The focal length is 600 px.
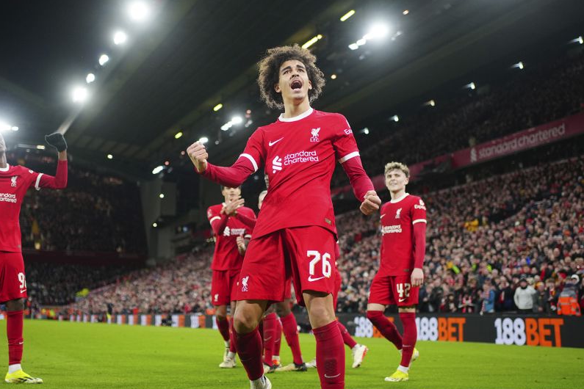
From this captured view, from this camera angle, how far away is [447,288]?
18.3 metres

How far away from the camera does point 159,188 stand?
52.7 meters

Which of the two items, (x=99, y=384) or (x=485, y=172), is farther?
(x=485, y=172)

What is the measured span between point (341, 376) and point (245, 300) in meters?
0.72

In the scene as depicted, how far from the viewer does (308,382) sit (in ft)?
20.5

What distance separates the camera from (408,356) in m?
6.75

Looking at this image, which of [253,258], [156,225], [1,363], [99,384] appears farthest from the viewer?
[156,225]

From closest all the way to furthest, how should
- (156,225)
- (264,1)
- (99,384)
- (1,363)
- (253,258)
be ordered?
(253,258)
(99,384)
(1,363)
(264,1)
(156,225)

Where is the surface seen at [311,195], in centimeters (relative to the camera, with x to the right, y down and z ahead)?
(12, 1, 366)

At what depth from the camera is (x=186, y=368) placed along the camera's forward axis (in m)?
8.00

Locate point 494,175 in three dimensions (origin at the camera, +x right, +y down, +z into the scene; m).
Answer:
(9.02, -0.84, 27.32)

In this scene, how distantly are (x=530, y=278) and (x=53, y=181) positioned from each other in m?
13.3

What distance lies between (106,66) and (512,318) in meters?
23.8

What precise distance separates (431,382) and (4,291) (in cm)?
445

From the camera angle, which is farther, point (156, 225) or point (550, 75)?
point (156, 225)

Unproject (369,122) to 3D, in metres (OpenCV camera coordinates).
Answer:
(4.62, -4.27, 36.08)

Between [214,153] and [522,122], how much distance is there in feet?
68.0

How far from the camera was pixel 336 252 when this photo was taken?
371cm

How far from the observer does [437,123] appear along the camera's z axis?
32.2 m

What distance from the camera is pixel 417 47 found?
26.4 metres

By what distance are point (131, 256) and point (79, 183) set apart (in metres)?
8.60

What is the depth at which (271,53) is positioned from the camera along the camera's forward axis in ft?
14.5
